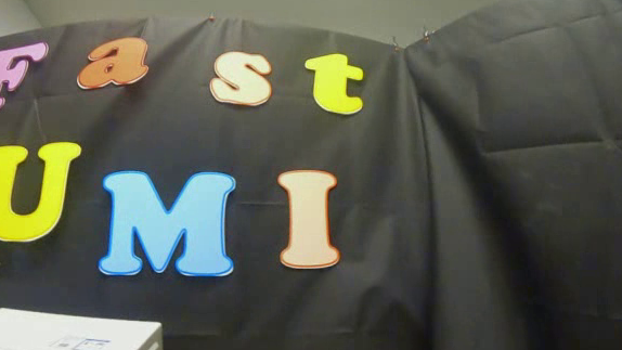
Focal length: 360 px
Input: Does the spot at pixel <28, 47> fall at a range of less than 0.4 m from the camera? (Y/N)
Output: N.
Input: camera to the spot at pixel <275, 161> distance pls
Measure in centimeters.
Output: 94.5 cm.
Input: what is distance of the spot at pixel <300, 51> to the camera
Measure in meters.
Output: 1.089 m.
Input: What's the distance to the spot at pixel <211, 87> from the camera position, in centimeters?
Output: 96.4 cm.
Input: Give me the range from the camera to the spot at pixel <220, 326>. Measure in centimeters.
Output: 77.1 cm.
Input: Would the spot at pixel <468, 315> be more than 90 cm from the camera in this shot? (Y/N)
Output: N.
